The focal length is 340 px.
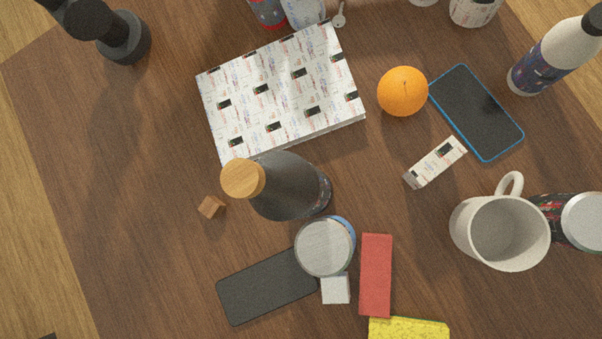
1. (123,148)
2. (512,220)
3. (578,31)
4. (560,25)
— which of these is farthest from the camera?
(123,148)

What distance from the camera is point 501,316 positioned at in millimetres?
471

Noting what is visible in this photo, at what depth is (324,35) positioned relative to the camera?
0.528 meters

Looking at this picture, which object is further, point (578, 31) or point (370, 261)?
point (370, 261)

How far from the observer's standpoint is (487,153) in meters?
0.488

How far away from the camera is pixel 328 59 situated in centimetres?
52.2

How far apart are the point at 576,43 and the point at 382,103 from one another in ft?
0.725

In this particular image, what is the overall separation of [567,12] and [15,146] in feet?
8.385

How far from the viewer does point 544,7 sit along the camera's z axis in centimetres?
129.7

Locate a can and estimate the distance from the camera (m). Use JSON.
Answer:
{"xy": [573, 219], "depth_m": 0.359}

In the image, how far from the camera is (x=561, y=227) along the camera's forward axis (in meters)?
0.365

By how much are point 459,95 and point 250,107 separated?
31.9cm

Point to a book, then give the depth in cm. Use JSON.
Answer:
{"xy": [280, 95], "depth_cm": 53.3}

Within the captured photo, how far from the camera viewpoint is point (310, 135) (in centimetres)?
53.4

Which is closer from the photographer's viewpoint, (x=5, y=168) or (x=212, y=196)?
(x=212, y=196)

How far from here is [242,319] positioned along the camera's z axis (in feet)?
1.755

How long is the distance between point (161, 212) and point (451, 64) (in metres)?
0.534

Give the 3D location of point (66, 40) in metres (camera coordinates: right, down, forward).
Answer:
(-0.462, -0.255, 0.668)

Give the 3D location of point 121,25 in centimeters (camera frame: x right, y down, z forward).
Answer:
(-30.7, -24.5, 57.8)

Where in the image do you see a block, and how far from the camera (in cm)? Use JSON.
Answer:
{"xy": [211, 207], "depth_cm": 54.3}
